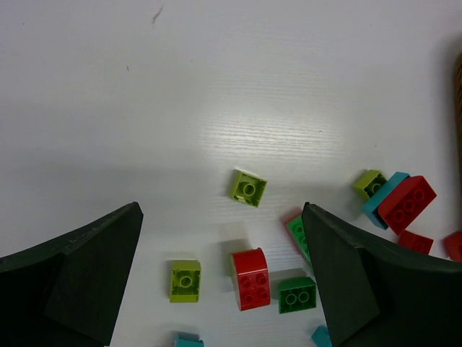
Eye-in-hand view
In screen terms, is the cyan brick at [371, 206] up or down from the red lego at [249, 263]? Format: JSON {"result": "up"}
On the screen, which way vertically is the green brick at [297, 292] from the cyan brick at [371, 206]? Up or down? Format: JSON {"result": "down"}
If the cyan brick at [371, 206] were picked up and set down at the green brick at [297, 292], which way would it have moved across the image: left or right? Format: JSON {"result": "left"}
